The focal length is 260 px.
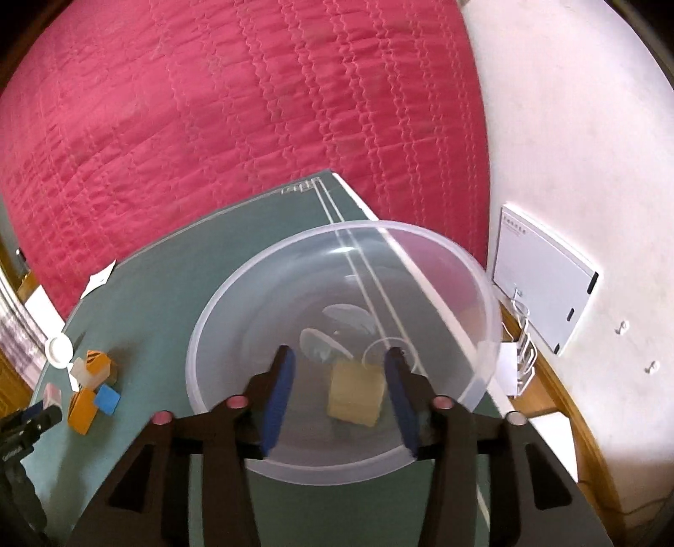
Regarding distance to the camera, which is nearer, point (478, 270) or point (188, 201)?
point (478, 270)

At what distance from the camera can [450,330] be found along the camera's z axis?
174 millimetres

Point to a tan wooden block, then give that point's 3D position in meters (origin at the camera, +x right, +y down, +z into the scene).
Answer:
(356, 389), at (0.010, 0.056, 0.133)

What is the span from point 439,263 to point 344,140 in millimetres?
486

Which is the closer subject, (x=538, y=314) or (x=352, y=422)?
(x=352, y=422)

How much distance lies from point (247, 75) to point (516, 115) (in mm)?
686

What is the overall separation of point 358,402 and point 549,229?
2.387 ft

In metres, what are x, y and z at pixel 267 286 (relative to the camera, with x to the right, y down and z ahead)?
(-0.068, 0.001, 0.246)

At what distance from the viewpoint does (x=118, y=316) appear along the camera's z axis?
1.040 ft

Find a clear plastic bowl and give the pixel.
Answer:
(252, 294)

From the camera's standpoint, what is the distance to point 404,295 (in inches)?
8.34

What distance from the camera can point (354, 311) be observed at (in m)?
0.210

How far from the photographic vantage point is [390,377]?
4.02 inches

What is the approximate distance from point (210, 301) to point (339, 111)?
53.3 centimetres

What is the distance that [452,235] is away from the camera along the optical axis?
2.543 ft

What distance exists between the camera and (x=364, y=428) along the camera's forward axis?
0.136 metres

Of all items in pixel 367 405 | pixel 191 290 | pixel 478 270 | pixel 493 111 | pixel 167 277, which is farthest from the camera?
pixel 493 111

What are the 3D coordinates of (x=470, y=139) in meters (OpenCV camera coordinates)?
(0.385, -0.421, 0.596)

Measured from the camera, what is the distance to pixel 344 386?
0.442ft
